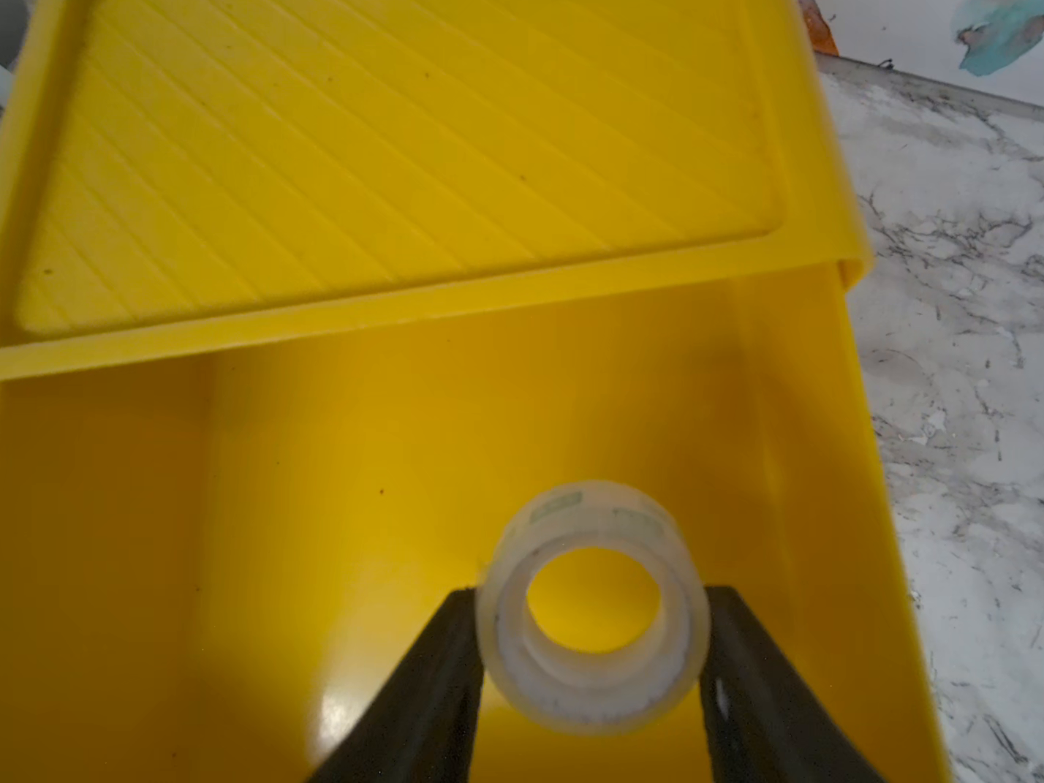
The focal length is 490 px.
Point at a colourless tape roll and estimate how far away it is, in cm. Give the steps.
Pixel: (586, 693)
Edges: (481, 655), (693, 566)
Span in pixels = √((693 − 481)² + (655 − 566)²) = 230 px
True span ≈ 3.7 cm
Distance = focal length × true span / span in pixels = 490 × 3.7 / 230 = 7.9 cm
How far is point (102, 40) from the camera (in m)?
0.12
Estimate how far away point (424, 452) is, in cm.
14.9
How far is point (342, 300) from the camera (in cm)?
9.1
